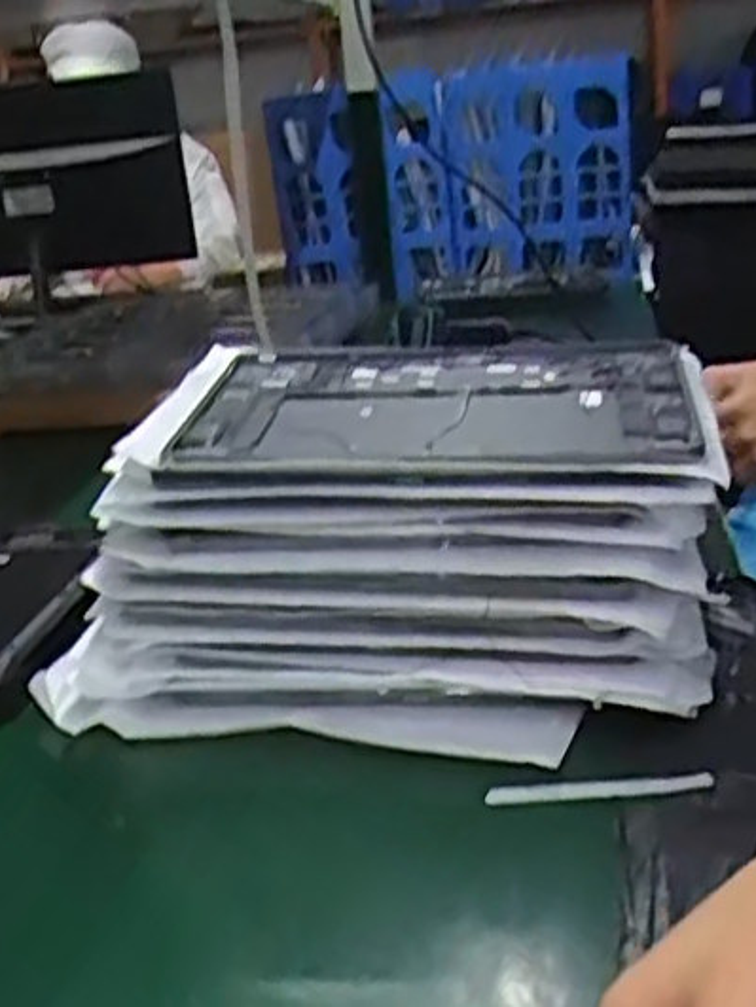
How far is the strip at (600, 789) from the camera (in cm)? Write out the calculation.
Opposite edges: (483, 799), (715, 782)
Actual size ≈ 10.1 cm
Size in pixels = √((715 − 483)² + (799 − 782)²) = 233 px
Focal length ≈ 1230 px
Distance = focal length × actual size ÷ size in pixels = 1230 × 10.1 ÷ 233 = 53.3 cm
